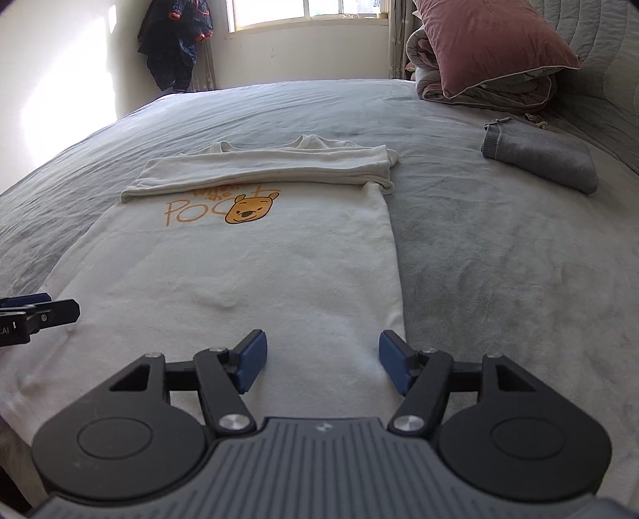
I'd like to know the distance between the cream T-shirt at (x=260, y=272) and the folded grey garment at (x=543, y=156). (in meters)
0.415
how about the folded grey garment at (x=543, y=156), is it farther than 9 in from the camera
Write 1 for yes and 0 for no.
1
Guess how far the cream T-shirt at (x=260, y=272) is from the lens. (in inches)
8.3
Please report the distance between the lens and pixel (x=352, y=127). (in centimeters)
51.8
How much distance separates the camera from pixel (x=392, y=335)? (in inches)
5.3
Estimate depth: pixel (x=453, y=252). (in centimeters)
21.7
